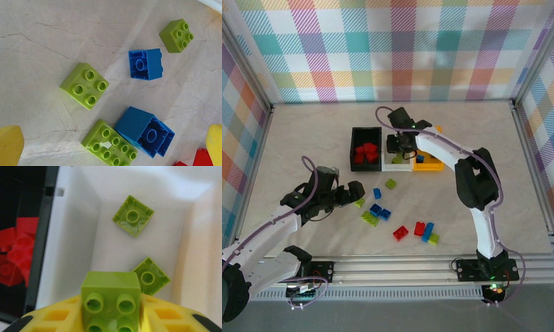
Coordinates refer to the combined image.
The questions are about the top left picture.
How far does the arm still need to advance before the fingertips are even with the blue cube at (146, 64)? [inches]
4.2 in
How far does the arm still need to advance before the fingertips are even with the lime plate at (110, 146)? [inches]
2.6 in
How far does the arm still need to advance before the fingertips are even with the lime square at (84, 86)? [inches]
2.8 in
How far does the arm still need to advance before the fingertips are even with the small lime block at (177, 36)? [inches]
5.7 in
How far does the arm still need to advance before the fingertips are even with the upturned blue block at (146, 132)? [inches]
2.5 in
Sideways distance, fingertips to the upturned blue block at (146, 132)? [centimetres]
Right: 3.2 cm
